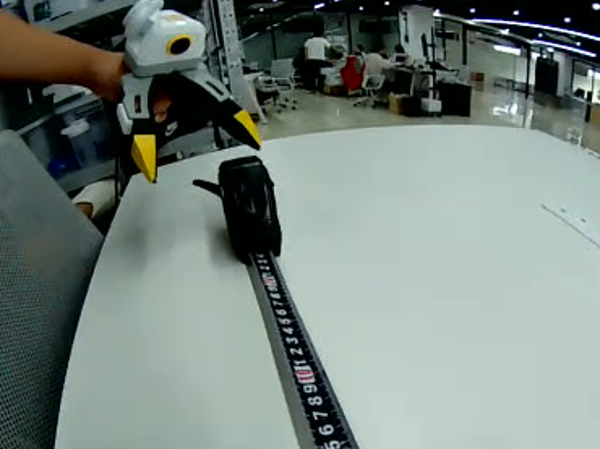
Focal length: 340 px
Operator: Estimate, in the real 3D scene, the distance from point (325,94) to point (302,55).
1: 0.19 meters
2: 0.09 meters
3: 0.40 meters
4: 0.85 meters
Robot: 4
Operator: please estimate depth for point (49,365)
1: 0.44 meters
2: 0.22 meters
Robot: 2
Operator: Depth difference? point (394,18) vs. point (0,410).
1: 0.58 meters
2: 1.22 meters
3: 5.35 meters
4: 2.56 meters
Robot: 3
